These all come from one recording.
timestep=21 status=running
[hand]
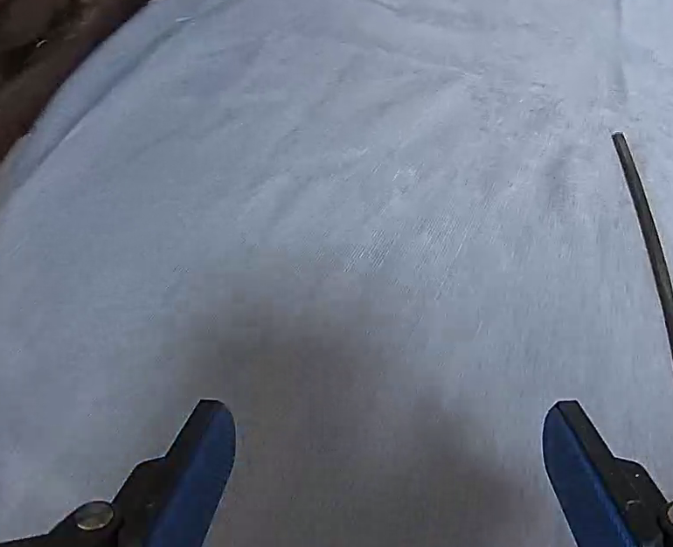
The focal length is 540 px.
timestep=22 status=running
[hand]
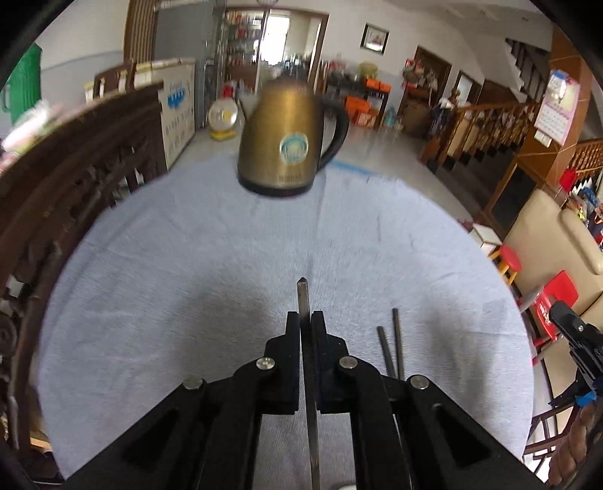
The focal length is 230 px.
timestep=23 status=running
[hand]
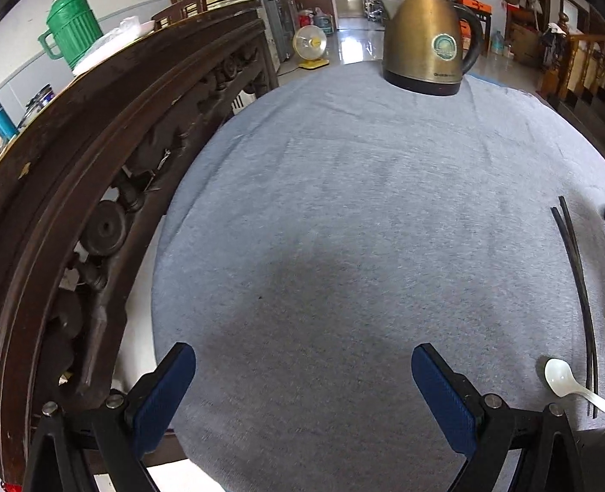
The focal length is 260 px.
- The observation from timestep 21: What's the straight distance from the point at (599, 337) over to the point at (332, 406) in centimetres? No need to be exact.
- Looks like 12 cm.
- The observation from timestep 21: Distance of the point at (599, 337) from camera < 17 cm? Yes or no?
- no
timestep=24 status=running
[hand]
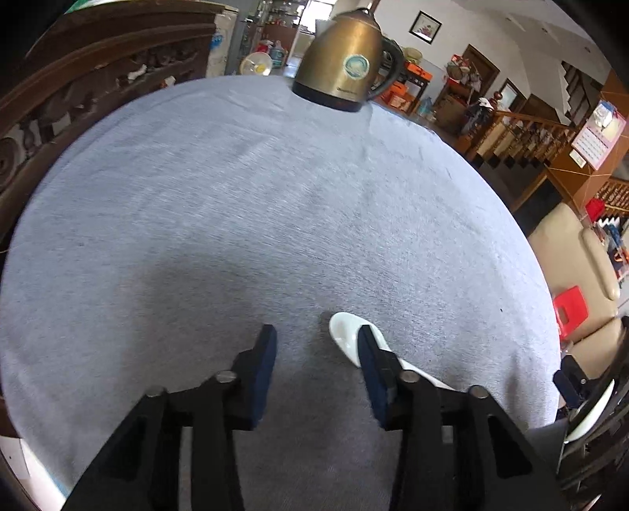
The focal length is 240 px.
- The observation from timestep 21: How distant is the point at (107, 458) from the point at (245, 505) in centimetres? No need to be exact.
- Somewhere around 6 cm.
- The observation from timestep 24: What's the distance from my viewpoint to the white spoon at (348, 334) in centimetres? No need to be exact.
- I'd say 14 cm.
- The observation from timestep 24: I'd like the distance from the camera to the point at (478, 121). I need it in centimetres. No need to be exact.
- Around 203 cm.
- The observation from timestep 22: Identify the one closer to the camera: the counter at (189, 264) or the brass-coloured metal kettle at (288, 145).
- The closer one is the counter.
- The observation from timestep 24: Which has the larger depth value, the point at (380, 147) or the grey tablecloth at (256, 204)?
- That would be the point at (380, 147).
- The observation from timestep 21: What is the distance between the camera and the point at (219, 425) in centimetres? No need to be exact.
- Maybe 11 cm.
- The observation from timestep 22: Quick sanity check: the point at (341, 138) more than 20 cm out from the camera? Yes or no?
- yes
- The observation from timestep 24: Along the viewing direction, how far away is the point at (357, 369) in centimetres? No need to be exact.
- Close to 14 cm.
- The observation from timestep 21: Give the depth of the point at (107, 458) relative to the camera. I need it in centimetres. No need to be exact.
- That's 19 cm.
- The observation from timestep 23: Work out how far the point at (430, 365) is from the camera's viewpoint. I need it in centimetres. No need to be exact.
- Maybe 9 cm.
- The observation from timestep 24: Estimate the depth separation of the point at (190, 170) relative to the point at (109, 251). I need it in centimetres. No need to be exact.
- Around 6 cm, I think.
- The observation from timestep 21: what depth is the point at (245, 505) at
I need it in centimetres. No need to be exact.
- Looks like 18 cm.
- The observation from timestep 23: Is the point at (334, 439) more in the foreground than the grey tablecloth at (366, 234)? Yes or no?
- yes
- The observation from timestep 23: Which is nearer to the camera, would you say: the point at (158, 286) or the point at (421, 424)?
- The point at (421, 424) is in front.
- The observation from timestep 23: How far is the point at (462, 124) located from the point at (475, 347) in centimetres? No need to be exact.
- I'd say 33 cm.
